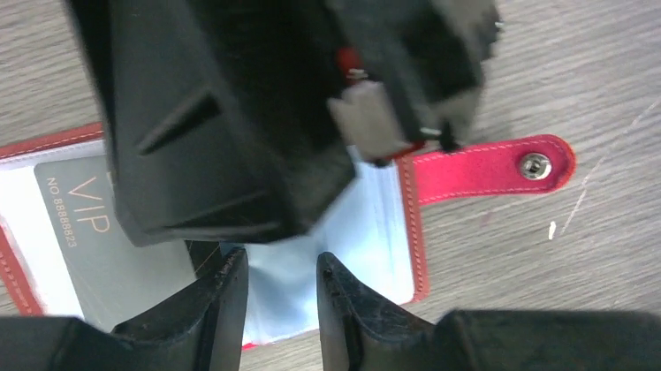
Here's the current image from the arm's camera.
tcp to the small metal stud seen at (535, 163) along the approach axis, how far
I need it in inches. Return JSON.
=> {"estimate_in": 0.8}
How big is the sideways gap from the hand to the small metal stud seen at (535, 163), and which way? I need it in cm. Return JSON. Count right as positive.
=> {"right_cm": 9.2}
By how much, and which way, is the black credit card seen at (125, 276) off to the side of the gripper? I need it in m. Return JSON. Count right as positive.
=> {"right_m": -0.058}
